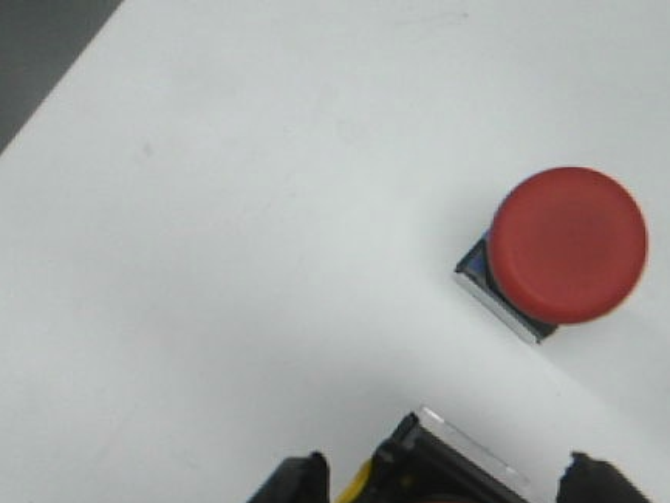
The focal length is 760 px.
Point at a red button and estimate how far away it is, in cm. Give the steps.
Location: (570, 231)
Endpoints: (488, 245), (646, 245)
Span in the image = 646 - 488 = 158 px
True span ≈ 3.8 cm
Distance = focal length * true span / span in the image = 760 * 3.8 / 158 = 18.3 cm
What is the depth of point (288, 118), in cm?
25.3
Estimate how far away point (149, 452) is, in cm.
24.6
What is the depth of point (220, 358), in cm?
24.8
